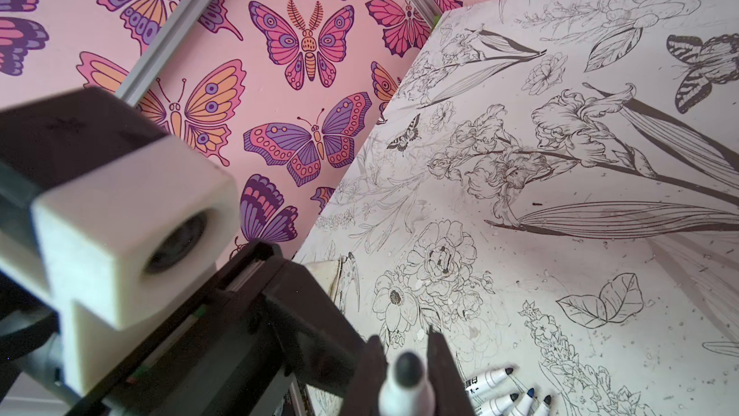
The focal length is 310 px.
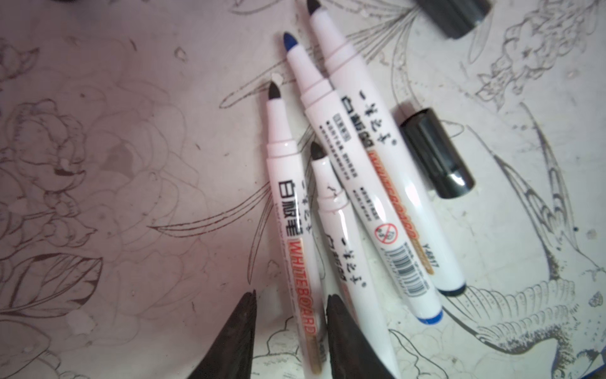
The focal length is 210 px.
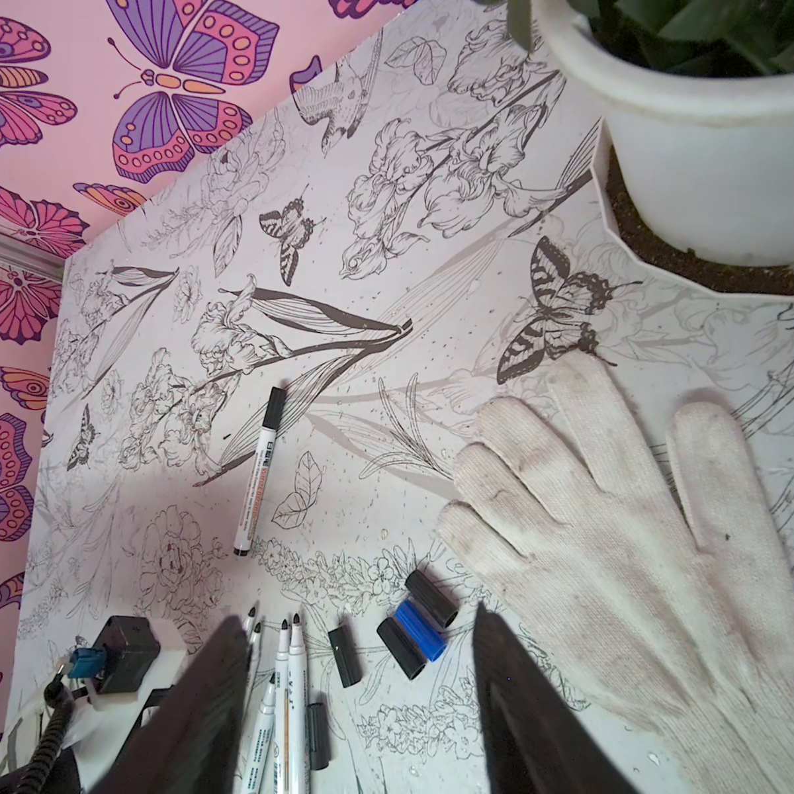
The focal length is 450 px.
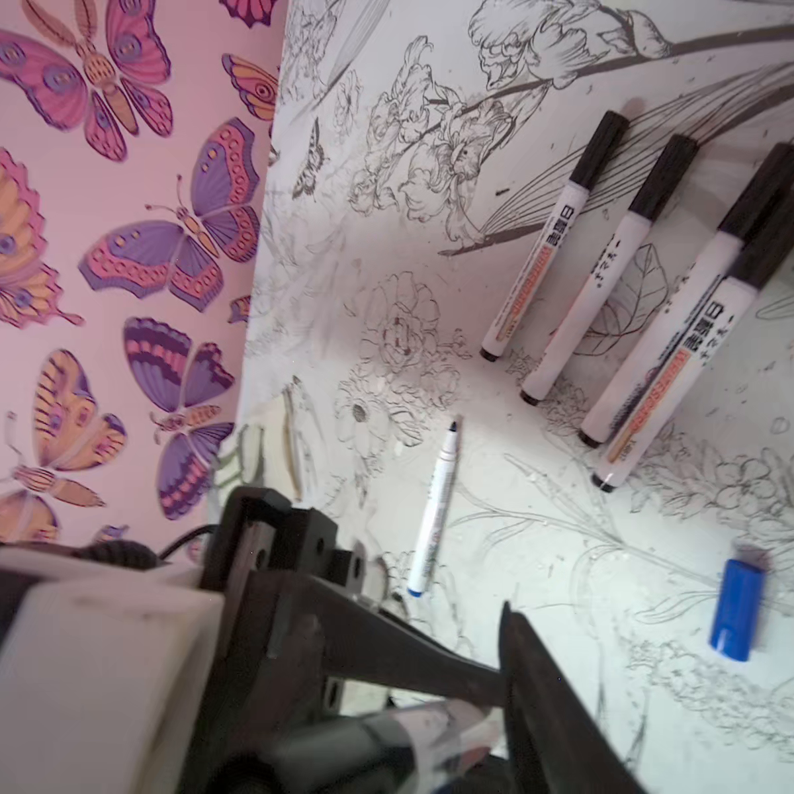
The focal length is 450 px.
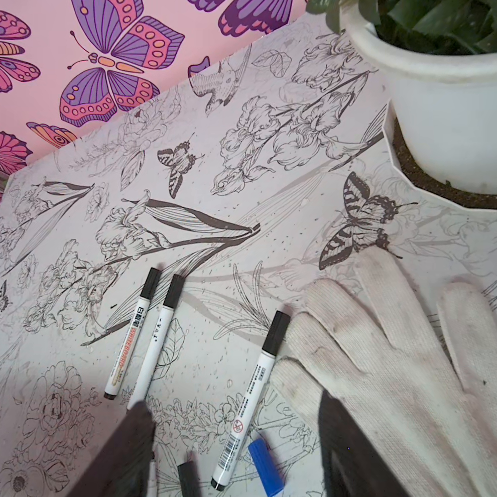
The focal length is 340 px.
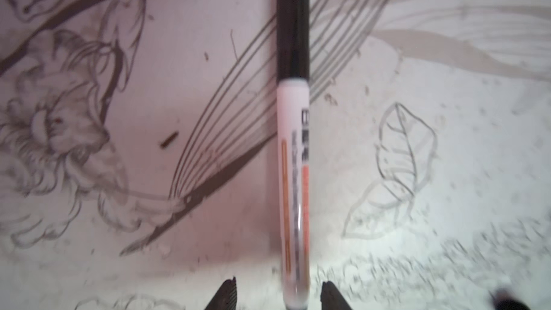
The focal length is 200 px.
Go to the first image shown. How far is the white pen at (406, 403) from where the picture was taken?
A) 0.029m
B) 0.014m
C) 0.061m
C
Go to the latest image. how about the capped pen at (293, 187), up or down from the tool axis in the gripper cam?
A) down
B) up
B
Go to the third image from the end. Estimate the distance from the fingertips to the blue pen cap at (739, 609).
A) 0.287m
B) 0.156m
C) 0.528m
B
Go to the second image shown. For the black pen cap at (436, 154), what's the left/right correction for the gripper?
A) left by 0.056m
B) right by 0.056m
B
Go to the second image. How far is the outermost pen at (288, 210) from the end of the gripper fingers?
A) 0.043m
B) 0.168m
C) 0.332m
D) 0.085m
A
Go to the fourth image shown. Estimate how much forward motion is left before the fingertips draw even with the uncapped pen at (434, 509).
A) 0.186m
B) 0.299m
A
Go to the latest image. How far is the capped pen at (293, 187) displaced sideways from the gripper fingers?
Right by 0.006m
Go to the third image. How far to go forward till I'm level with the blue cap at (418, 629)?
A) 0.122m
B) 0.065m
A
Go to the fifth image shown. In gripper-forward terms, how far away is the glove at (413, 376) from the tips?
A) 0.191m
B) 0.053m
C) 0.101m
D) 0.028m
C
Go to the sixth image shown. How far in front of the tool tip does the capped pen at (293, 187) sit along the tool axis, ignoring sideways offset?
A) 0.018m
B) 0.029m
A
